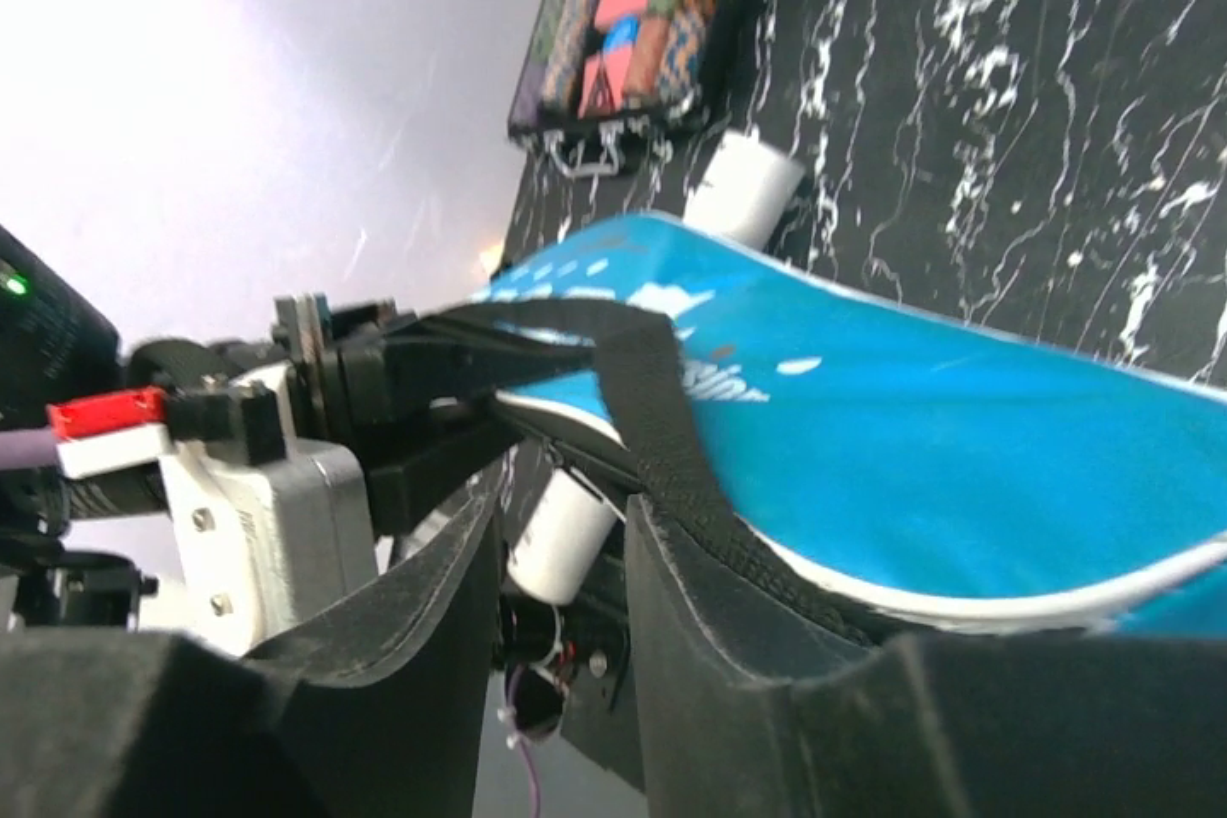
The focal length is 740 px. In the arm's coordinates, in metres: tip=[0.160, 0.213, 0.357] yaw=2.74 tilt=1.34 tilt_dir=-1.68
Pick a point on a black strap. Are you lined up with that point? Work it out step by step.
Black strap: pixel (631, 333)
Going straight down, the gripper lands at: (1110, 608)
Offset right in the picture ≈ -0.045 m
Offset up in the picture ≈ 0.078 m
Picture right, in the arm's axes = (cos(yaw), sin(yaw)) = (cos(2.74), sin(2.74)) = (-0.920, 0.391)
Picture up, in the arm's axes = (-sin(yaw), cos(yaw)) = (-0.391, -0.920)
Move = offset right × picture right + offset up × picture up = -0.045 × (-0.920, 0.391) + 0.078 × (-0.391, -0.920) = (0.011, -0.089) m
Goal = tip + move = (0.160, 0.213) + (0.011, -0.089) = (0.171, 0.124) m
Length of the move = √(0.011² + (-0.089)²) = 0.090 m
Lined up (within 0.02 m)? 0.090 ≥ 0.02, so no
